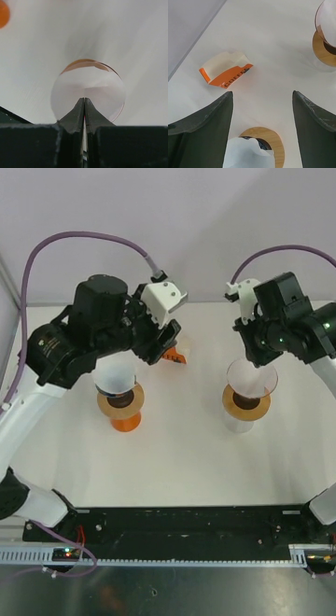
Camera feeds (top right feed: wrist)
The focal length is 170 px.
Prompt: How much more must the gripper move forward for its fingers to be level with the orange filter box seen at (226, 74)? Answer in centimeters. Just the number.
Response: 24

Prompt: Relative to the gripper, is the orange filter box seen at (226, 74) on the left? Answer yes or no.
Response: Yes.

